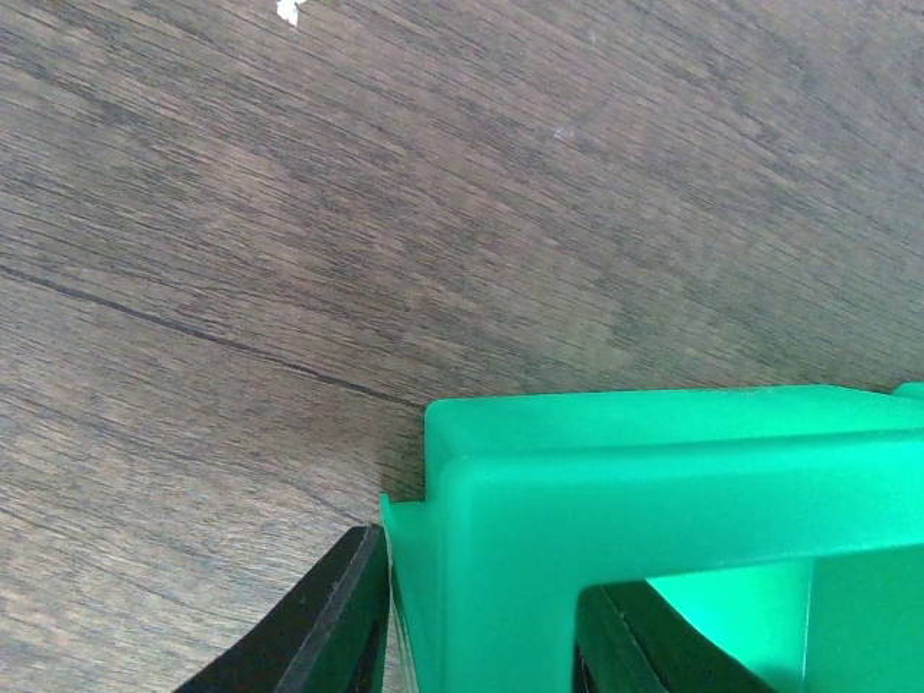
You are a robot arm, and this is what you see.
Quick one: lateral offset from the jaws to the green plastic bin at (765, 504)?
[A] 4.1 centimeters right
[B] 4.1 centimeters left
[A]

